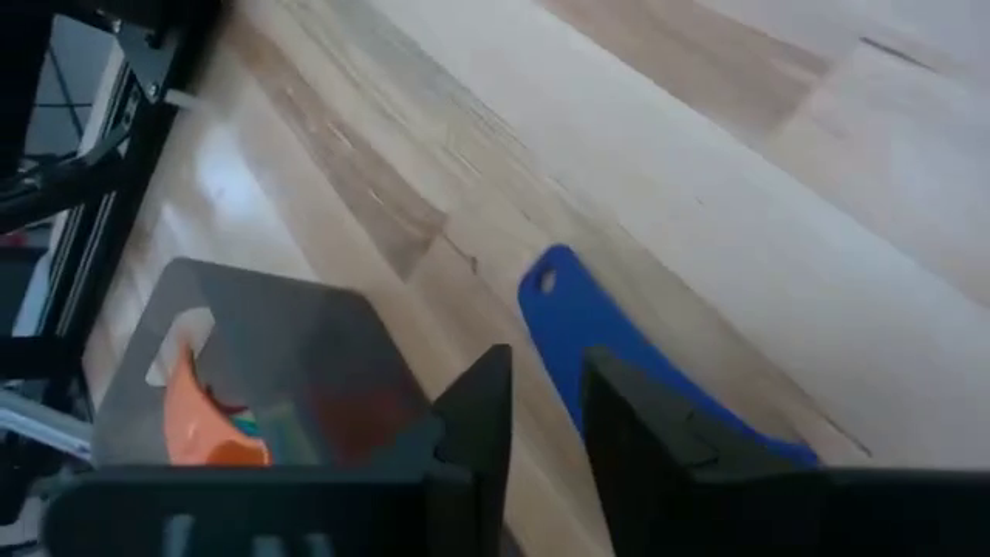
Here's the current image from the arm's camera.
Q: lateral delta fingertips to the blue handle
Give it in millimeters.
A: Right by 15 millimeters.
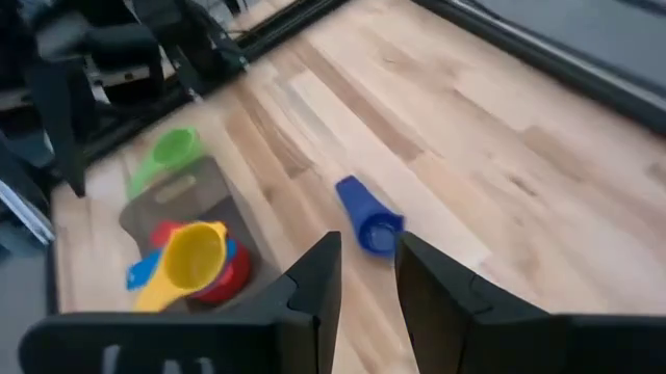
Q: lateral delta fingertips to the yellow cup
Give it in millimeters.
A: Left by 177 millimeters.
